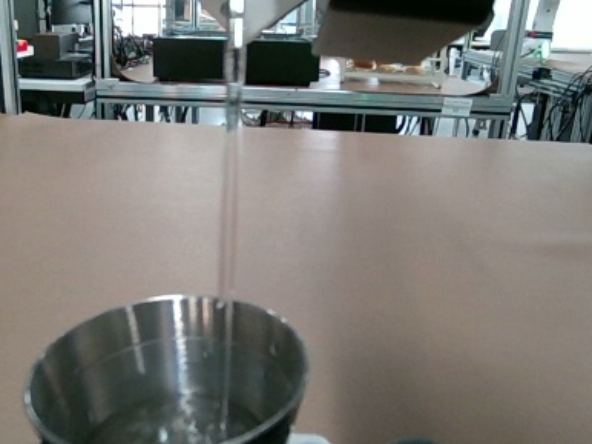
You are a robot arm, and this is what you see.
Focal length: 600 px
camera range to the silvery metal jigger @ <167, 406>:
16 cm
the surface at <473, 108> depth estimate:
171 cm
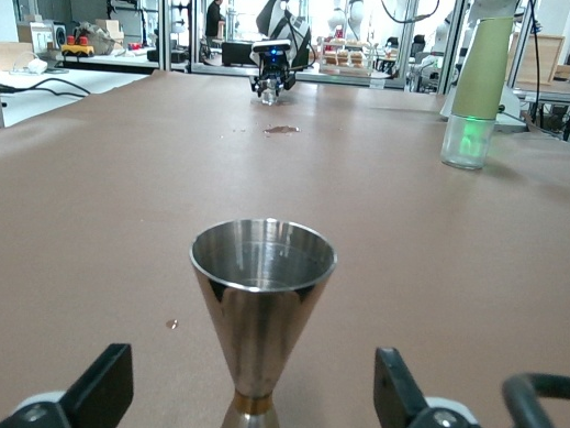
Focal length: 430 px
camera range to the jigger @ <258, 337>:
13 cm
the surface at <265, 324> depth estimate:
13 cm
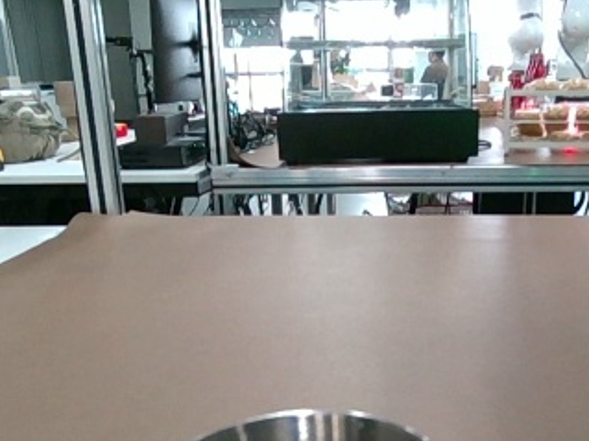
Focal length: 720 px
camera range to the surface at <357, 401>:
49 cm
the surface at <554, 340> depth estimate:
58 cm
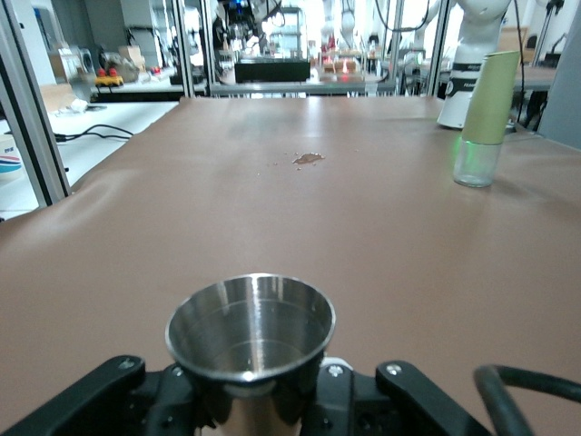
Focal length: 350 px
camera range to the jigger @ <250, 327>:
17 cm
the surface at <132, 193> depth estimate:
66 cm
